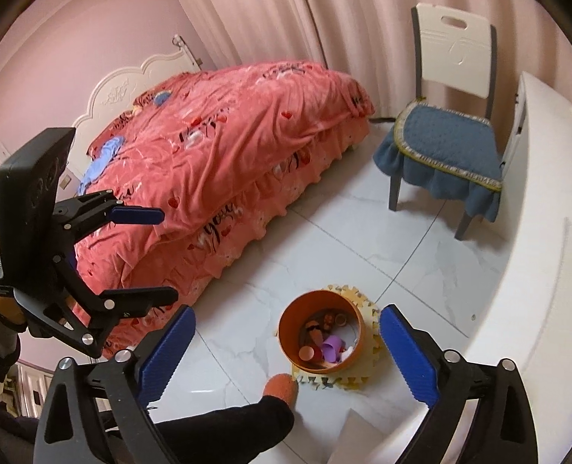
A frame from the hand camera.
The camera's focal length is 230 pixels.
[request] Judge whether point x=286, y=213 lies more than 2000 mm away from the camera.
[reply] no
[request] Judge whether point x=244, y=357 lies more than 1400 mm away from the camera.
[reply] no
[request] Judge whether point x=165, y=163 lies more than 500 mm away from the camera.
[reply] yes
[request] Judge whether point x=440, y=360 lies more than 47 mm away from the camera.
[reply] yes
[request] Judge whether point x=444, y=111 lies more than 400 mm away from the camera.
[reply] yes
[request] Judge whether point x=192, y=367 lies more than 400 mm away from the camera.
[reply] yes
